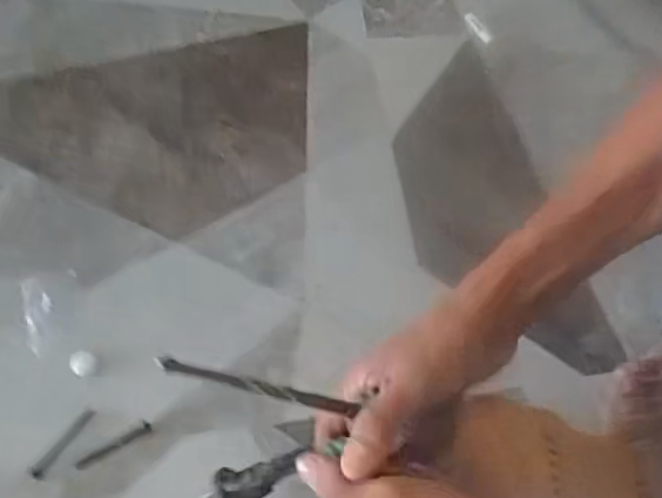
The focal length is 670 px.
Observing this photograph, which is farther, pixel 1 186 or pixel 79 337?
pixel 1 186

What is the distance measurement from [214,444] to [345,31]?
0.411 metres

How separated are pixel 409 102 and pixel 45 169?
338 mm

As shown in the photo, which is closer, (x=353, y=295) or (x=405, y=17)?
(x=353, y=295)

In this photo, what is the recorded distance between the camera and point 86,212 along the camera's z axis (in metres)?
0.584

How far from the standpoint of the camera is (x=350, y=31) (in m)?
0.668

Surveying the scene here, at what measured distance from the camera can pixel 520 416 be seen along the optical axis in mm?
421

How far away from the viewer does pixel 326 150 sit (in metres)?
0.629

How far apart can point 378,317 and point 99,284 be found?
9.06 inches

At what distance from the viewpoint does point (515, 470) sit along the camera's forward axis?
39.7 centimetres

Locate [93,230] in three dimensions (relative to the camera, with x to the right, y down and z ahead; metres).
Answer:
(-0.203, -0.016, 0.575)

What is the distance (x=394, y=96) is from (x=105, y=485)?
1.373ft

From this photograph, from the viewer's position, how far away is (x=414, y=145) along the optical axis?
2.016 feet

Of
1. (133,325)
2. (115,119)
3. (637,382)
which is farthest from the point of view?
(115,119)

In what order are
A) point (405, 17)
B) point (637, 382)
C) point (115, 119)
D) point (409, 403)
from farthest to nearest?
1. point (405, 17)
2. point (115, 119)
3. point (637, 382)
4. point (409, 403)

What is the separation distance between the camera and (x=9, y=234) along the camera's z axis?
1.876 ft

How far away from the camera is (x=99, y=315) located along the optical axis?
0.541 m

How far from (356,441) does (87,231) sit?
0.330 m

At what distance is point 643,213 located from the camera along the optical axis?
382 mm

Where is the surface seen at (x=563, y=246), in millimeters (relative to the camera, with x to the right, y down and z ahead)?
(131, -2, 381)

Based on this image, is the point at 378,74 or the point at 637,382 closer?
the point at 637,382

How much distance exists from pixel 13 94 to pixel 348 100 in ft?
1.029

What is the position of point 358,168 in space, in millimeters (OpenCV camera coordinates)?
(25, -74, 621)
